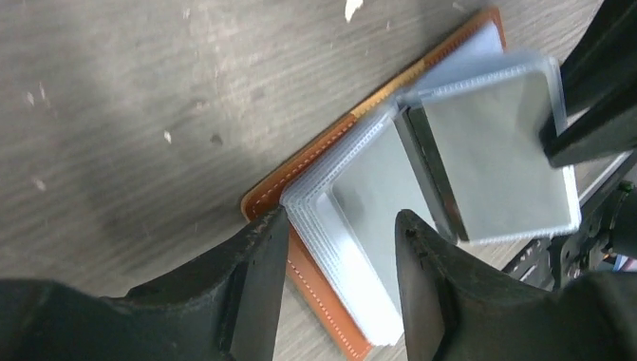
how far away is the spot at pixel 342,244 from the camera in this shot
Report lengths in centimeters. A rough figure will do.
about 16 cm

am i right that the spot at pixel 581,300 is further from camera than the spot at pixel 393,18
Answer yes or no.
no

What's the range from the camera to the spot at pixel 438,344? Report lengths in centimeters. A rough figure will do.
about 8 cm

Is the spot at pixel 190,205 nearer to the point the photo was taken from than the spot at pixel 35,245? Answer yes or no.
no

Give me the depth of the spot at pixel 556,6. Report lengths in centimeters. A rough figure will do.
about 24 cm

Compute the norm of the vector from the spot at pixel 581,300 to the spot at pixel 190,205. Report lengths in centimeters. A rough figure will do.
about 12 cm

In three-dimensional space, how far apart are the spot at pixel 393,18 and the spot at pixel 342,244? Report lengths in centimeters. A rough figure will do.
about 9 cm

